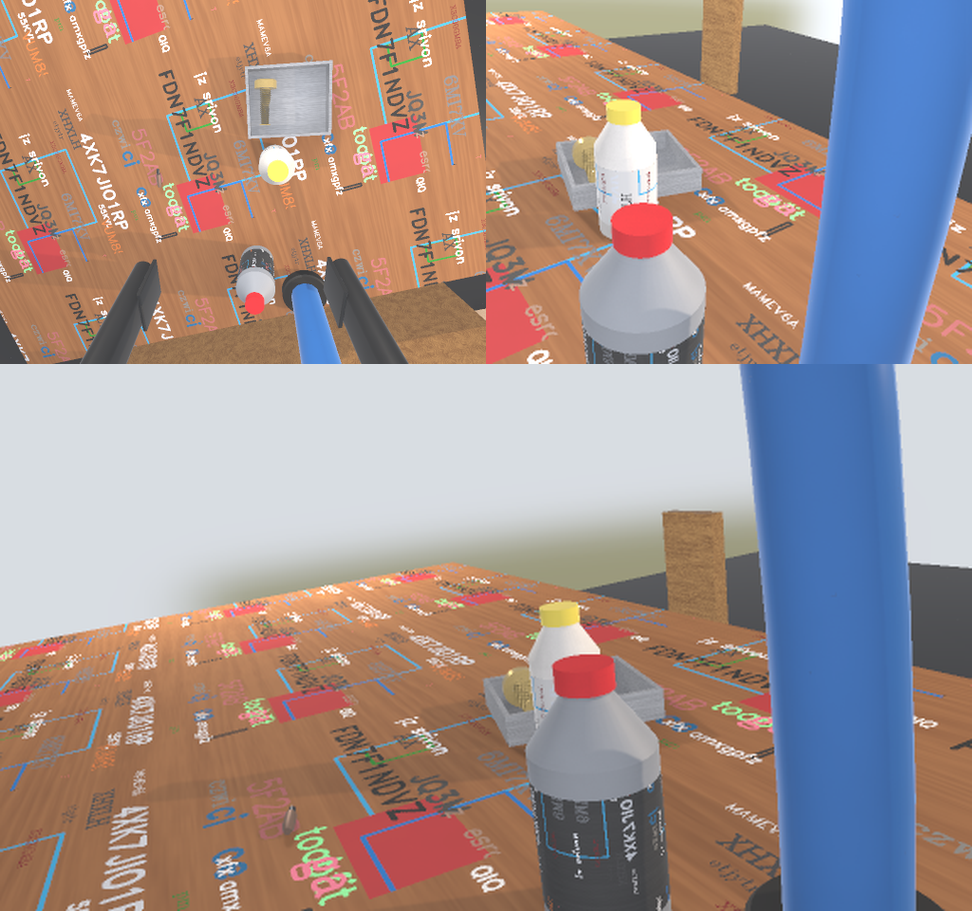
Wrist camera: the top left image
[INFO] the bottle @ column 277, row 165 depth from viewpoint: 38 centimetres.
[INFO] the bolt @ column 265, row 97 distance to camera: 46 centimetres.
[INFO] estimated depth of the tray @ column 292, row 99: 48 centimetres.
